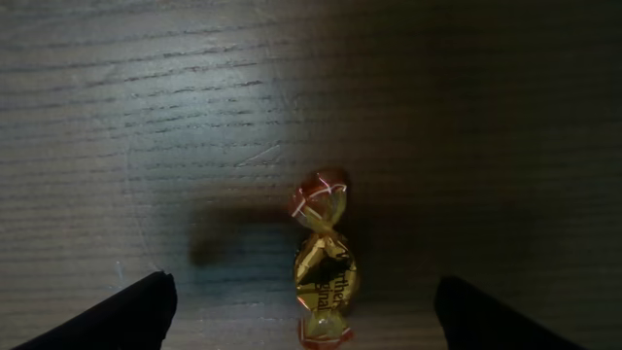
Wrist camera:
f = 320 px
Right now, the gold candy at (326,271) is 0.8 centimetres from the gripper tips.
